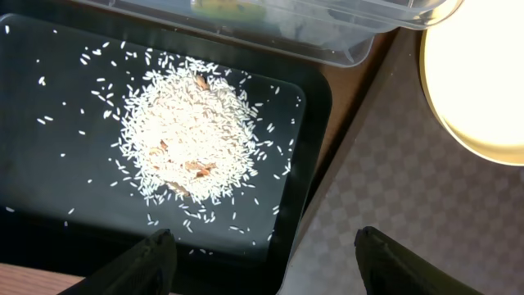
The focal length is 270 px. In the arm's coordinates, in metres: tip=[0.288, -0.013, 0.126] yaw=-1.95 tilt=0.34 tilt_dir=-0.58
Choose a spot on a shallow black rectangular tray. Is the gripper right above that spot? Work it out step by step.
Shallow black rectangular tray: at (71, 250)
Going straight down, the gripper lands at: (252, 167)
Offset right in the image: about -0.150 m
Offset up in the image: about -0.069 m
Image right, in the arm's axes = (cos(yaw), sin(yaw)) = (cos(-1.95), sin(-1.95)) = (-0.370, -0.929)
Image up, in the arm's axes = (-sin(yaw), cos(yaw)) = (0.929, -0.370)
Move = offset right * image right + offset up * image up = -0.150 * (-0.370, -0.929) + (-0.069) * (0.929, -0.370) = (-0.009, 0.165) m
Target = tip + move = (0.288, -0.013) + (-0.009, 0.165) = (0.279, 0.152) m
Distance to move = sqrt((-0.009)^2 + 0.165^2) = 0.165 m
Lined up (within 0.02 m)? 0.165 >= 0.02, so no
